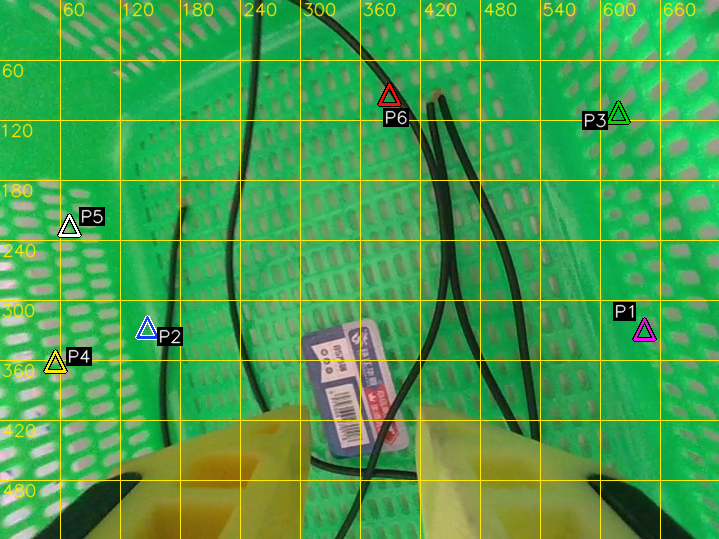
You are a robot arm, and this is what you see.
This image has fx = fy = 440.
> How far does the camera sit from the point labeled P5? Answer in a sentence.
The distance from the camera to the point labeled P5 is 19.5 cm.
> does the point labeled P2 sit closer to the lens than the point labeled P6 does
no
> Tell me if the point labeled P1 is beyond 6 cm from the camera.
yes
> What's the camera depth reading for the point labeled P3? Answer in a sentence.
Judging by eye, the point labeled P3 is 12.3 cm from the camera.
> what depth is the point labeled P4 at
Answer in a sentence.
The scene depth at the point labeled P4 is 17.7 cm.
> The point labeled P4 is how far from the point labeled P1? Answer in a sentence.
The point labeled P1 and the point labeled P4 are 21.7 cm apart.
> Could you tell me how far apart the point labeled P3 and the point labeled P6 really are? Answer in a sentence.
The segment joining the point labeled P3 and the point labeled P6 has a length of 8.4 cm.
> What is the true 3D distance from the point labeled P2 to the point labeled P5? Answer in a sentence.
The vector from the point labeled P2 to the point labeled P5 has a length of 5.7 cm.
